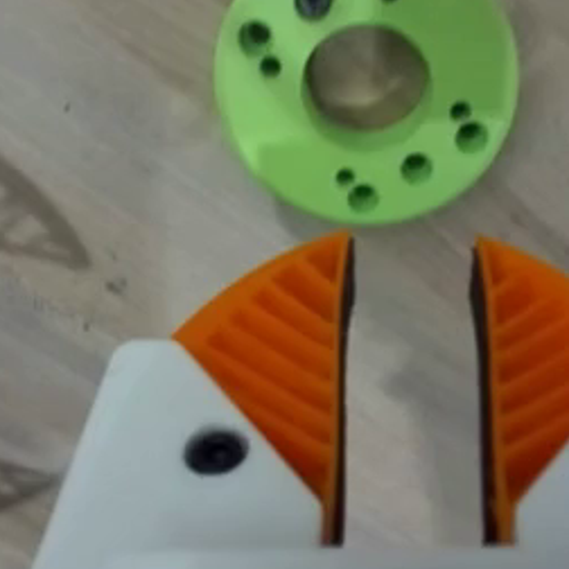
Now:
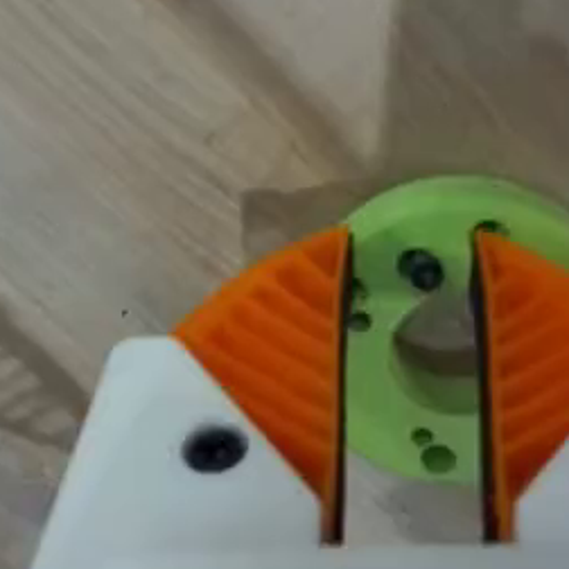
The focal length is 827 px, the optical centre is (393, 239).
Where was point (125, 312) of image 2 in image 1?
[67, 108]
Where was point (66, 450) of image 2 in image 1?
[38, 256]
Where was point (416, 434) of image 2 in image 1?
[340, 176]
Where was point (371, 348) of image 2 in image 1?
[282, 83]
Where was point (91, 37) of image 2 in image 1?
out of view
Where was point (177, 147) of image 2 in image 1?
out of view
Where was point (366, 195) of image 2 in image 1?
out of view
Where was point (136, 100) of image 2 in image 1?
out of view
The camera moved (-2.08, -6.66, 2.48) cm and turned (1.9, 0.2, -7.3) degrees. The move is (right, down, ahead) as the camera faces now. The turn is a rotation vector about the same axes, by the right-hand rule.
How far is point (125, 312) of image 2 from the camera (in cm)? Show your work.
Match in image 1: (67, 108)
Lens distortion: small
With the camera's turn undone = (67, 108) rotated by (-1.9, -0.2, 7.3) degrees = (83, 95)
Parallax in y = 95 − 312 = -217 px
Pixels from centre = 95 − 239 = -144 px
Depth = (focal length × move down − pixels from centre × move ahead) ÷ parallax = (827 × (-6.66) − (-144) × 2.48) ÷ (-217) = (-5507.82 − (-357.12)) ÷ (-217) = -5150.7 ÷ (-217) = 23.7 cm
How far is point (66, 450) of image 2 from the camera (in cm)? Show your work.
Match in image 1: (38, 256)
Lens distortion: small
With the camera's turn undone = (38, 256) rotated by (-1.9, -0.2, 7.3) degrees = (33, 238)
Parallax in y = 238 − 450 = -212 px
Pixels from centre = 238 − 239 = -1 px
Depth = (focal length × move down − pixels from centre × move ahead) ÷ parallax = (827 × (-6.66) − (-1) × 2.48) ÷ (-212) = (-5507.82 − (-2.48)) ÷ (-212) = -5505.34 ÷ (-212) = 26.0 cm
